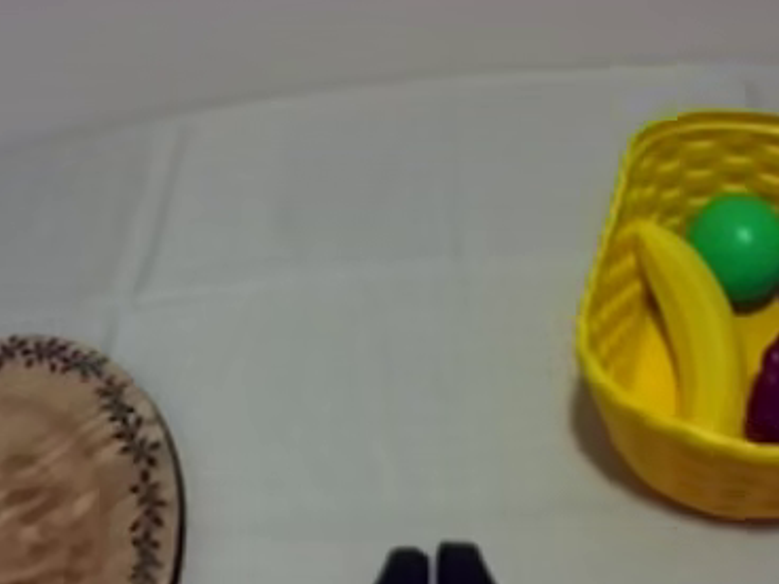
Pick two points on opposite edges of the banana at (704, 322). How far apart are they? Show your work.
True span ≈ 3.8 cm
Edge pixels: (667, 335), (731, 313)
Apparent span = sqrt((731 - 667)^2 + (335 - 313)^2) = 68 px
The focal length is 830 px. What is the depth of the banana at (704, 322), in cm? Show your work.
Depth = focal length * true span / apparent span = 830 * 3.8 / 68 = 46.4 cm
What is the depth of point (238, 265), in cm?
53.7
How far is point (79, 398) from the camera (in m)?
0.481
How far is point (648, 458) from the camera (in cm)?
38.2
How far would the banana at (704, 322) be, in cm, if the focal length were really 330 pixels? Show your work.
Depth = focal length * true span / apparent span = 330 * 3.8 / 68 = 18.4 cm
